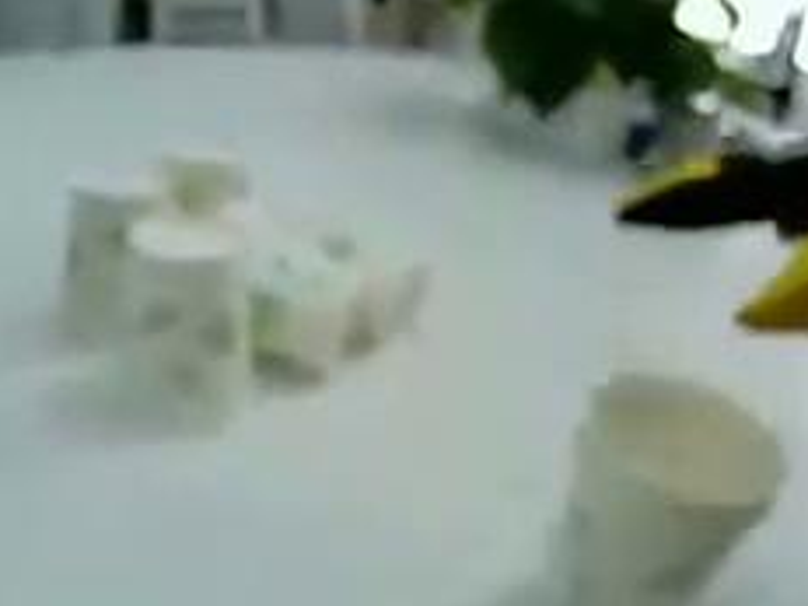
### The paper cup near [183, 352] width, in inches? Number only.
2.0

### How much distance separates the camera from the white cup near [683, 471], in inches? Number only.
8.8

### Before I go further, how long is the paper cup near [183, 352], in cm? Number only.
9.1

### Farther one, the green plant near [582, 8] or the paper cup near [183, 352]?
green plant

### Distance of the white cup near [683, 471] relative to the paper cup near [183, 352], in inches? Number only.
8.0

